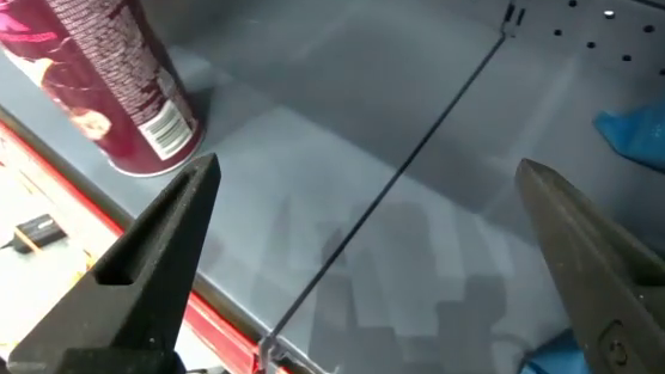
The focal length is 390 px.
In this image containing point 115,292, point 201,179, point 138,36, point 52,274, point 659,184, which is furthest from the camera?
point 52,274

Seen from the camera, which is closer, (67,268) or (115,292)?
(115,292)

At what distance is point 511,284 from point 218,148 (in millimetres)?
209

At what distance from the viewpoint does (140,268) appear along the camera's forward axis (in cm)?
8.6

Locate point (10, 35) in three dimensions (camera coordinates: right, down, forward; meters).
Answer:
(-0.134, -0.063, 0.165)

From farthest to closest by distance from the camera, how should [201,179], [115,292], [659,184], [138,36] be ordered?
1. [659,184]
2. [138,36]
3. [201,179]
4. [115,292]

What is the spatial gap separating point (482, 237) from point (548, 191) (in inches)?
5.35

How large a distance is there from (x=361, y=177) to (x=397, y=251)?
2.23 inches

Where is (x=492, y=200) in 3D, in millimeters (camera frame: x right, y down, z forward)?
(102, 8, 248)

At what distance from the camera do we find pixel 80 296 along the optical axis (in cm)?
7.4

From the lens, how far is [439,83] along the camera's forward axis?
304mm

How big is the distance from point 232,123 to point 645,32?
0.291 metres

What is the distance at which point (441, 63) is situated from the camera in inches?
12.40

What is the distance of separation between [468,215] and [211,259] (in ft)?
0.523

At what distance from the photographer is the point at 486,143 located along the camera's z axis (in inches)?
10.69

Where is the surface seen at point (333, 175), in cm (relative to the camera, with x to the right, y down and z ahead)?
(0.0, -0.8, 26.4)

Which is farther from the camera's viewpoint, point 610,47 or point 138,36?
point 610,47

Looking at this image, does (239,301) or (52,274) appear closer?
(239,301)

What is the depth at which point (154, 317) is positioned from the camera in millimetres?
81

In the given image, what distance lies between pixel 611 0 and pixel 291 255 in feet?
0.873

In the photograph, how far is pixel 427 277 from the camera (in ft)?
0.735

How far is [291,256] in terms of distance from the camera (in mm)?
235

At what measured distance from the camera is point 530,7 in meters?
0.286
